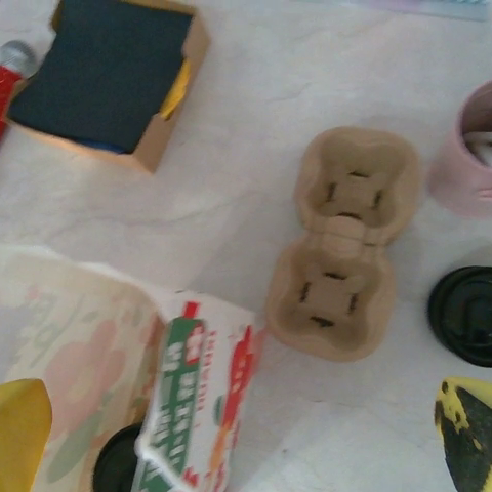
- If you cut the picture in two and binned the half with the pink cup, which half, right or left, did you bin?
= right
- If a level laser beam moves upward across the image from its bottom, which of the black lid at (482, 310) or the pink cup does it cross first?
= the black lid
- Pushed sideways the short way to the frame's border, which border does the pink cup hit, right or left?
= right
